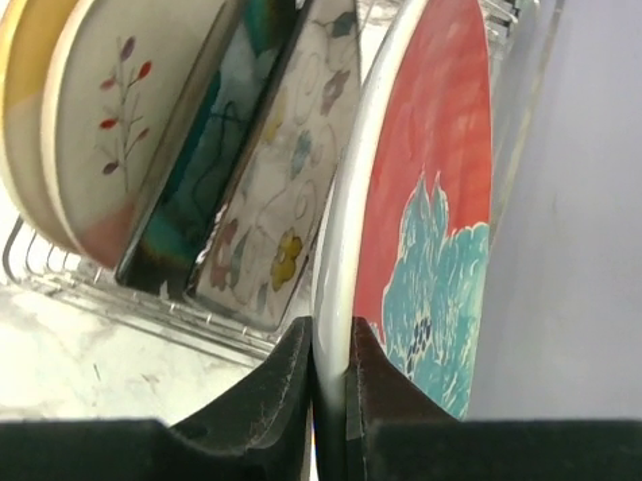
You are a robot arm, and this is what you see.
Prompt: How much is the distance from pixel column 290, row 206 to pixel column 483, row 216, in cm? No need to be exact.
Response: 14 centimeters

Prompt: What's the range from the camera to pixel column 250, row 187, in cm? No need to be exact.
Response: 29 centimeters

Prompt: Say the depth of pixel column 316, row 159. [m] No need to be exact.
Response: 0.41 meters

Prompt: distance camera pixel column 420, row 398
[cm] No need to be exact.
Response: 9 centimeters

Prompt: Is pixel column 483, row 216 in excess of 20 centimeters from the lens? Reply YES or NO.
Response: YES

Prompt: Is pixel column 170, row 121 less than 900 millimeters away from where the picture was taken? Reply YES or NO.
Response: YES

